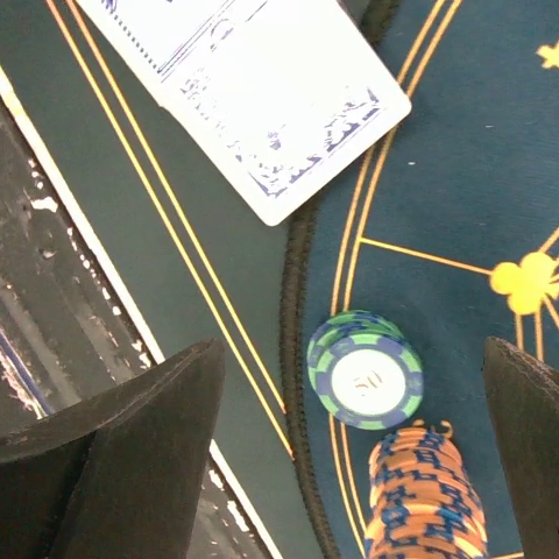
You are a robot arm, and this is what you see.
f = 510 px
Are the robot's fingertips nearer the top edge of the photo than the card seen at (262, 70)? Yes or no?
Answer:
No
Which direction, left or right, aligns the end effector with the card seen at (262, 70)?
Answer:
Left
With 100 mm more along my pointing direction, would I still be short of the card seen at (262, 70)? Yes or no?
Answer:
No
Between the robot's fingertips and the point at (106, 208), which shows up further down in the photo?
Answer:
The robot's fingertips
